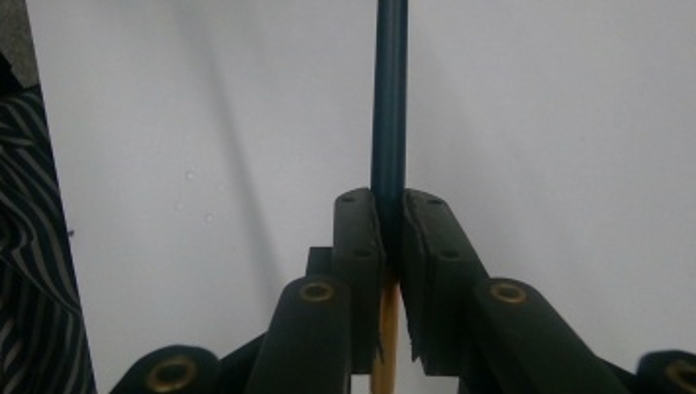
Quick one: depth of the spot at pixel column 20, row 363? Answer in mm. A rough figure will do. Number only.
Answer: 247
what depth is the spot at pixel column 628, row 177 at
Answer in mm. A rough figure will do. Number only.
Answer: 196
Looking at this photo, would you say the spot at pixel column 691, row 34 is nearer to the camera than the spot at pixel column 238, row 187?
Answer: no
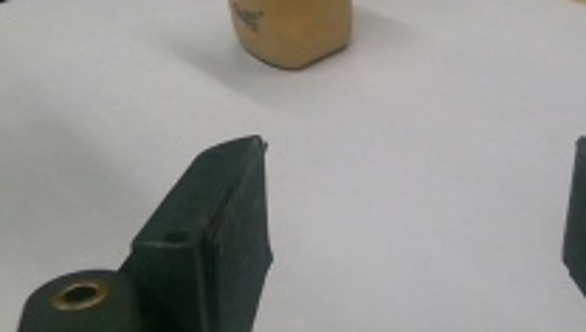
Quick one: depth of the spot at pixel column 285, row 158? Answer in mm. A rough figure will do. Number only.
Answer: 322
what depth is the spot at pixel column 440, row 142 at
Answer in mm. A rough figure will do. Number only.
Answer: 314
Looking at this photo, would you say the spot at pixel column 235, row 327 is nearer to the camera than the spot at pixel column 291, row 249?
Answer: yes
